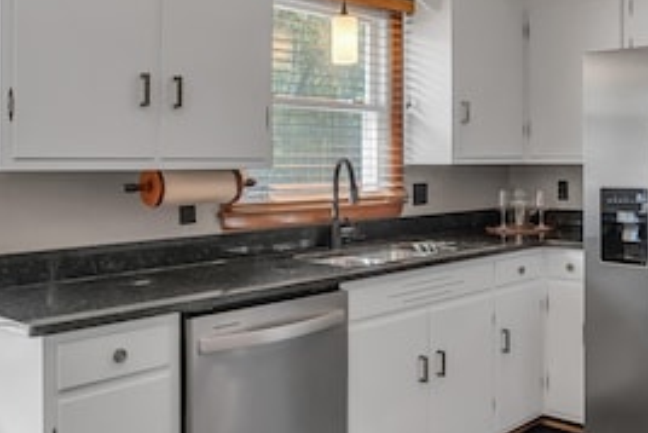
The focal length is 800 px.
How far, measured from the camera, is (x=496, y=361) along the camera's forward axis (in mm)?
3643

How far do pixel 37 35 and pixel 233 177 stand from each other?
0.92 meters

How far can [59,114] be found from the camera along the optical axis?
250cm

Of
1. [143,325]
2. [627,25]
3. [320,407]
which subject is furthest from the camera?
[627,25]

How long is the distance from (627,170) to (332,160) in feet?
4.49

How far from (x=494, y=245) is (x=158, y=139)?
67.1 inches

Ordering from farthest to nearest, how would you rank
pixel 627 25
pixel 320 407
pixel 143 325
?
1. pixel 627 25
2. pixel 320 407
3. pixel 143 325

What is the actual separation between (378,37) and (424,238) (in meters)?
1.06

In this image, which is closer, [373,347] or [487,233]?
[373,347]

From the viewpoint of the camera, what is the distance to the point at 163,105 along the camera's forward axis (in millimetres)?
2723

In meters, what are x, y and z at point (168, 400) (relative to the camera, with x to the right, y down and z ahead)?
(-0.43, 0.52, 2.46)

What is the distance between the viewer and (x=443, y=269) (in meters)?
3.34

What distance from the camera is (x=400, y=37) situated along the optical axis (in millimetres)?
4025

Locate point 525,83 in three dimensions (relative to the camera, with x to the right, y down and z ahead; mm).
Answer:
(1114, -732, 4231)

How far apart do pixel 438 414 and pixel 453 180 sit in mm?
1410

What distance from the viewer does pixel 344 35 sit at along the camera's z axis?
3.33 m

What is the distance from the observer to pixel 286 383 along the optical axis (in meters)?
2.70

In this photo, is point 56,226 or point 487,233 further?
point 487,233

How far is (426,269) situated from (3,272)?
1516mm

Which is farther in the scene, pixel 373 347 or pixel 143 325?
pixel 373 347

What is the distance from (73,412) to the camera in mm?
2270

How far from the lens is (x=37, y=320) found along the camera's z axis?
2.20 m

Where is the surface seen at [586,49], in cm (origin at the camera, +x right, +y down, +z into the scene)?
(137, -87, 396)
